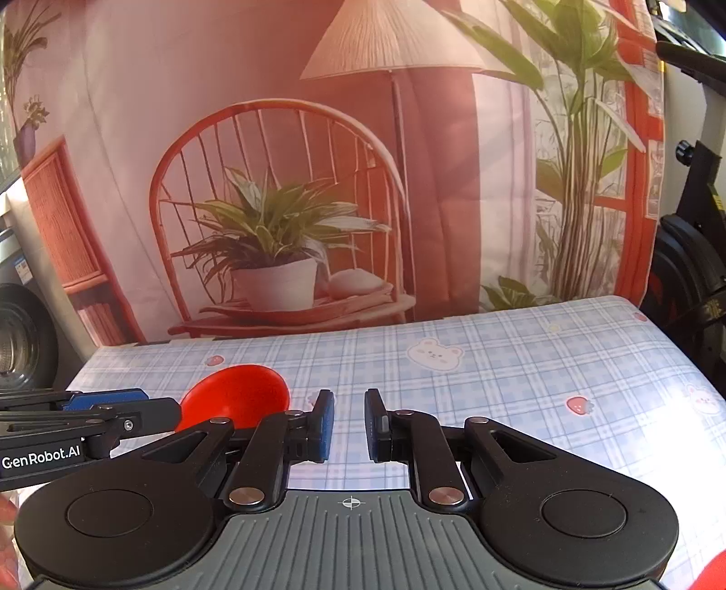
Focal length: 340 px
**Question:** Please tell me the depth of point (538, 333) as seen from the camera. Use centimetres. A rough figure will do. Tell me briefly.
**Answer:** Around 38 cm.

**Question:** how far point (175, 302) from point (483, 275)
Use centimetres. A rough figure will do. Tell me briefly.
**Answer:** Somewhere around 56 cm.

**Question:** Point (312, 273) — depth in centimetres? A rough figure will do. Tell me briefly.
**Answer:** Somewhere near 54 cm.

